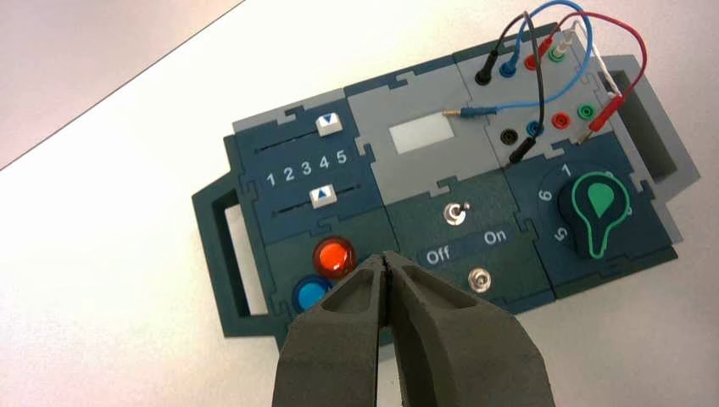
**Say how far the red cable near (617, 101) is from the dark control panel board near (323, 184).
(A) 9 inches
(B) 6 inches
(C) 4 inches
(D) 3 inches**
(A) 9 inches

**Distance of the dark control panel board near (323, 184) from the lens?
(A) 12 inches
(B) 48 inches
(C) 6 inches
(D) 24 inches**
(A) 12 inches

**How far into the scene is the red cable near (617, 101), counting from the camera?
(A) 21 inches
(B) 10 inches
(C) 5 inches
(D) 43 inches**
(B) 10 inches

